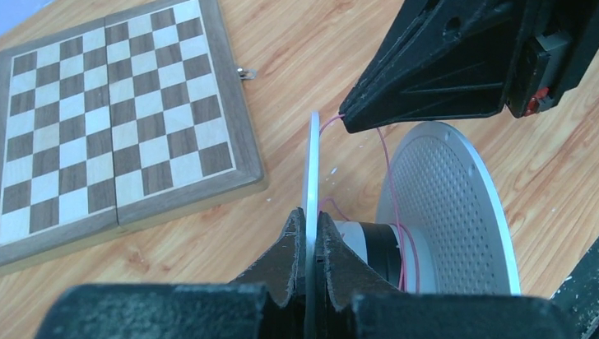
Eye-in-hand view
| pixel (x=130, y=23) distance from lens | 45.1 centimeters. |
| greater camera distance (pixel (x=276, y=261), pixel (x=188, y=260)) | Pixel (x=188, y=260). |
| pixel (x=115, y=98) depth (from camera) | 40.3 centimeters. |
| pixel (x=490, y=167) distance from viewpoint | 33.0 centimeters. |
